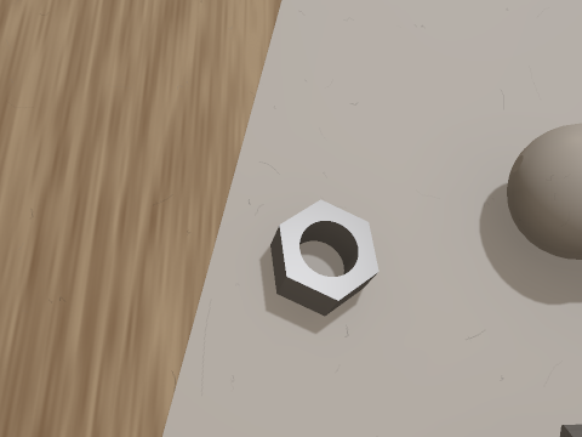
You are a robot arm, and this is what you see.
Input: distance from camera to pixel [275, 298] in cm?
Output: Looks like 21 cm.
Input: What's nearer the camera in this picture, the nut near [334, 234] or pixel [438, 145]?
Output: The nut near [334, 234], it seems.
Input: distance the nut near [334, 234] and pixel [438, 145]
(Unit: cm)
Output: The distance is about 7 cm.
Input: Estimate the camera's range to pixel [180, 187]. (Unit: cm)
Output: That's 22 cm.
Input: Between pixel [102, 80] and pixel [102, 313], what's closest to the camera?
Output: Pretty sure it's pixel [102, 313].
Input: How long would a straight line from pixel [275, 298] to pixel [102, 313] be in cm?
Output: Estimated: 6 cm.
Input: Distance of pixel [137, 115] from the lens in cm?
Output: Maybe 23 cm.
